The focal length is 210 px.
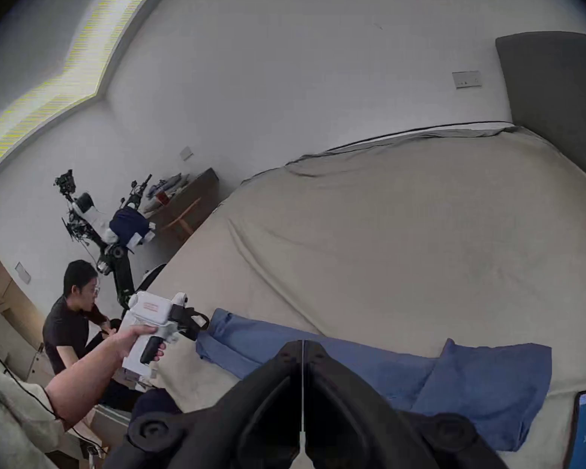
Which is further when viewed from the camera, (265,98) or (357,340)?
(265,98)

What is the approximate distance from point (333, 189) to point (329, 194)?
0.116 ft

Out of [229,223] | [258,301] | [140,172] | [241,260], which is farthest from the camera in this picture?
[140,172]

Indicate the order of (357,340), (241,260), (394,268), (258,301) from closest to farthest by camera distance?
(357,340), (394,268), (258,301), (241,260)

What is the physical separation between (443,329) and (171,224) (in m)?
1.692

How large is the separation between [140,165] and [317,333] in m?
2.546

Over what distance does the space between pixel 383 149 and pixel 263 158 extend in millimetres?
908

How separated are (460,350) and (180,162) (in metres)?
2.276

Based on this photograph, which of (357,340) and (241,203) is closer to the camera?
(357,340)

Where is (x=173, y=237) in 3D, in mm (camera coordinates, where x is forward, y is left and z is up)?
(1571, 971, -5)

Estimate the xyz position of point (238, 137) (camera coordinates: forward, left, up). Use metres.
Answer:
(1.480, 0.407, 0.735)

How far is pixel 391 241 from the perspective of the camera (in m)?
0.462

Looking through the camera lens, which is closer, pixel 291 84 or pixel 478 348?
pixel 478 348

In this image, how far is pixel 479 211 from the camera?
0.390 m

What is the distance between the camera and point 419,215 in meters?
0.484

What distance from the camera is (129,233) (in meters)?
1.182

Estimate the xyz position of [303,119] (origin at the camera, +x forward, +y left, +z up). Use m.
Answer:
(1.233, -0.058, 0.730)

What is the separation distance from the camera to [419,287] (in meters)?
0.339

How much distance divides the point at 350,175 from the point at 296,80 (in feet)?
2.430

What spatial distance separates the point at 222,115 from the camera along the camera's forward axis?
139.4 cm

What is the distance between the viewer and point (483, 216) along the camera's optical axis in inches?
14.62

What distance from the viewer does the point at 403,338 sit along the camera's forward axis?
0.926 feet

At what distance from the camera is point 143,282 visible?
1.445 meters
